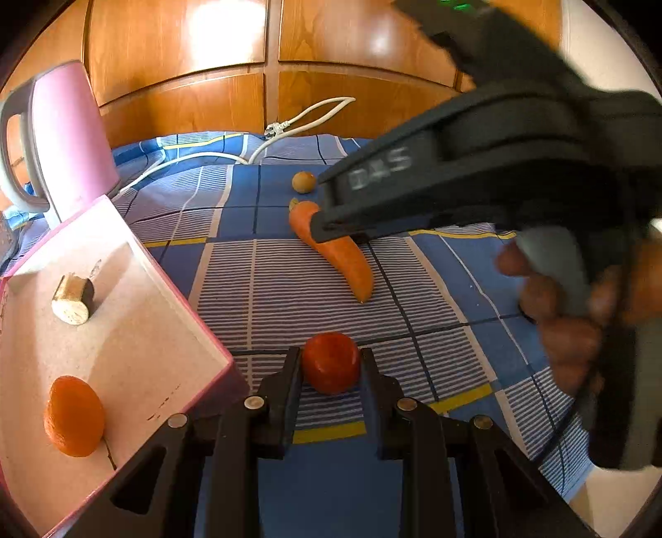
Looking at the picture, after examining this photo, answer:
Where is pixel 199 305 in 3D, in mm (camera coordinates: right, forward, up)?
(-81, 145, -11)

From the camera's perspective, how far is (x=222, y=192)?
0.25m

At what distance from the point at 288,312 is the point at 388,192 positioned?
104 mm

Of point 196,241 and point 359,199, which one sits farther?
point 196,241

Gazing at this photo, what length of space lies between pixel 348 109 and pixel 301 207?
34.7 cm

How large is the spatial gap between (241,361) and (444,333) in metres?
0.12

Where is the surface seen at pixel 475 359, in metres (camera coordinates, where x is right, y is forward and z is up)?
(0.090, 0.132, -0.043)

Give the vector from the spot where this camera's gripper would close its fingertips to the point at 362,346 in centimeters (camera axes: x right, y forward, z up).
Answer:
(1.9, 0.6, 0.3)

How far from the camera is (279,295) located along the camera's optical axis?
15.8cm

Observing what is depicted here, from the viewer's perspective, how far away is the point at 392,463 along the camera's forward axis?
0.09 meters

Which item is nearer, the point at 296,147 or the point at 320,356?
the point at 320,356

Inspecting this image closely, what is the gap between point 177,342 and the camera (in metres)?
0.12

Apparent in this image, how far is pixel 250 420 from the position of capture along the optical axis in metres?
0.07

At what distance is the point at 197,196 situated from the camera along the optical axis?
241 mm

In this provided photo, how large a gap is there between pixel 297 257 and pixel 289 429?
5.20 inches

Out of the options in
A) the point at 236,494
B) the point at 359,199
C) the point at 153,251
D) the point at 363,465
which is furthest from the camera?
the point at 153,251

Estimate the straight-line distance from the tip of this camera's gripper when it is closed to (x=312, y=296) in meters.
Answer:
0.04

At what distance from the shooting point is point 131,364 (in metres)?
0.11

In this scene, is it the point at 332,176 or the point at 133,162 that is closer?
the point at 332,176

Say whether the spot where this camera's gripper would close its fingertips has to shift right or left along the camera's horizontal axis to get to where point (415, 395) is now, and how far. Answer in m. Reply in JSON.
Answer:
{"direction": "right", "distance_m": 0.045}

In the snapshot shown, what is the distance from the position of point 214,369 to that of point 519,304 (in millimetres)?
228

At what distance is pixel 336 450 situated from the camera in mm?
95

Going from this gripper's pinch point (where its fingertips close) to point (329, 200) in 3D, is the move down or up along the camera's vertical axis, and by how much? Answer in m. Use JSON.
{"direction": "up", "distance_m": 0.063}

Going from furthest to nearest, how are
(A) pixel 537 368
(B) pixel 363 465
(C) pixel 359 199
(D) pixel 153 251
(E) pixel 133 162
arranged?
(E) pixel 133 162 → (D) pixel 153 251 → (A) pixel 537 368 → (B) pixel 363 465 → (C) pixel 359 199

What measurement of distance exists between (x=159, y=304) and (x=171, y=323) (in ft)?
0.07

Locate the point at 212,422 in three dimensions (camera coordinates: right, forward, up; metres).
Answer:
(-0.039, 0.071, -0.045)

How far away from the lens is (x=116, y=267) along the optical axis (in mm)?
158
